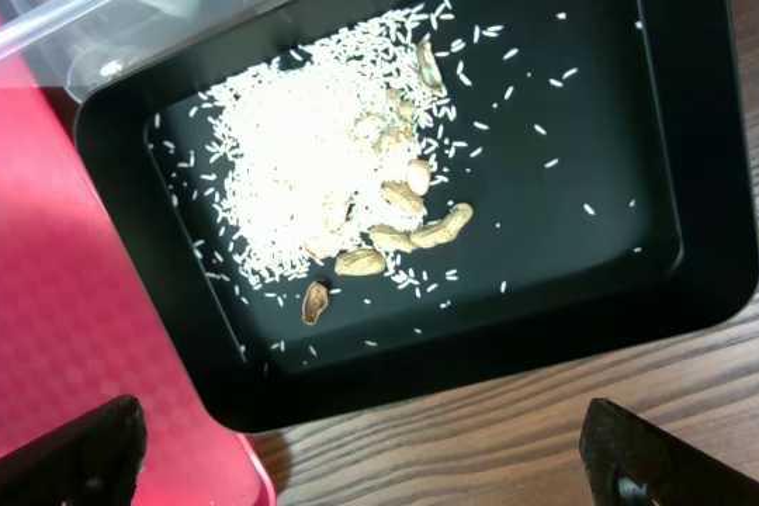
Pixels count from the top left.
lateral offset of the black tray located at <650, 148> from the gripper fingers? No need to be exact. From here, 14 cm right.
Depth to the black tray located at <650, 148>, please. No need to be exact. It's 21 cm away.
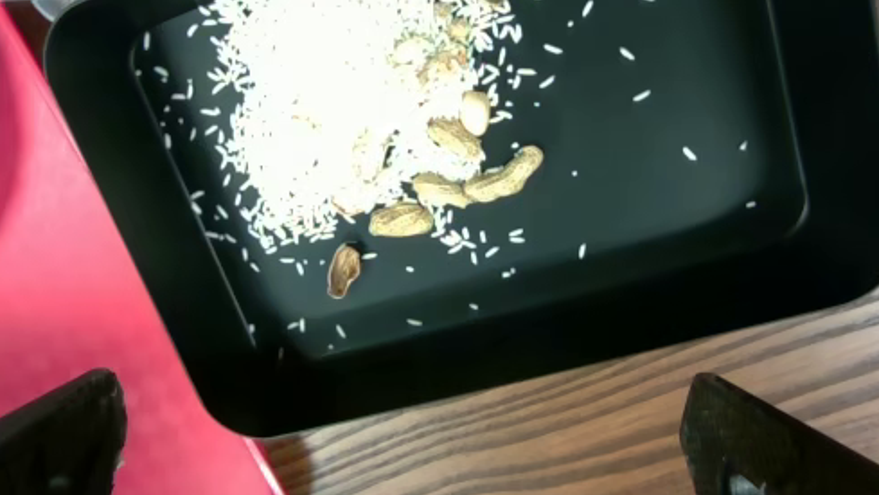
lateral offset of the black tray located at <754, 40> from the gripper fingers? No need to be exact. From here, 13 cm right.
Depth to the black tray located at <754, 40>, please. No need to be exact. It's 22 cm away.
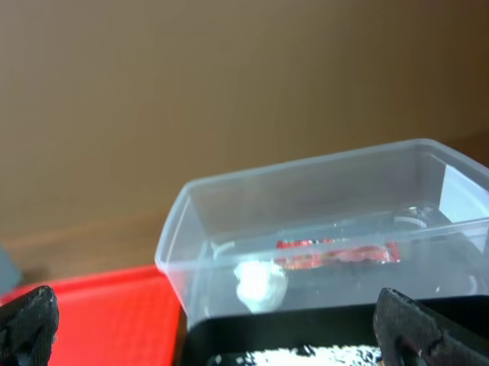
lateral offset of the black tray located at <328, 326> from the gripper fingers? No need to be exact. From here, 10 cm right.
Depth to the red tray located at <118, 305>, please. No need to be exact. It's 41 cm away.
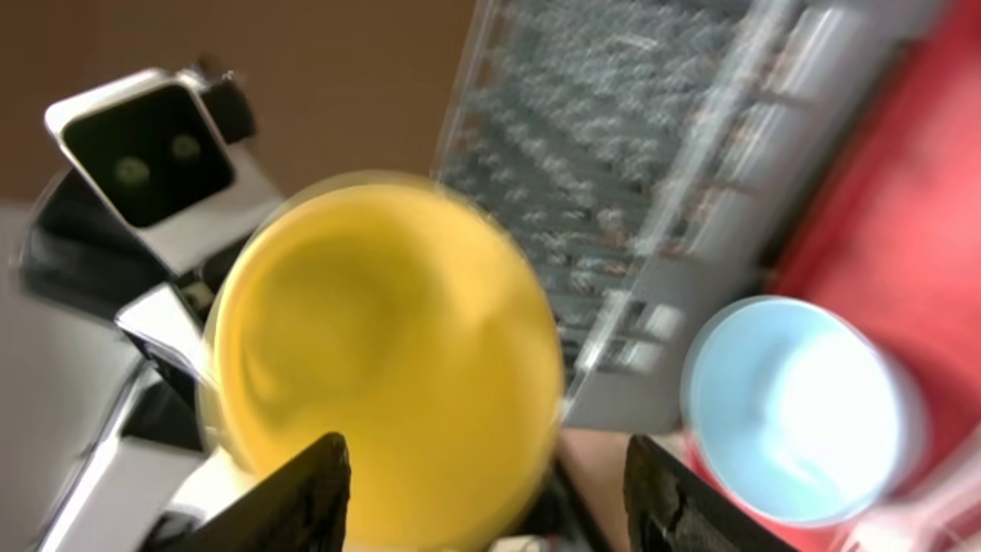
lateral offset of the red tray located at <883, 259> from the gripper fingers? No need to be exact. From here, 22 cm right.
Depth to the red tray located at <883, 259>, please. No need to be exact. It's 27 cm away.
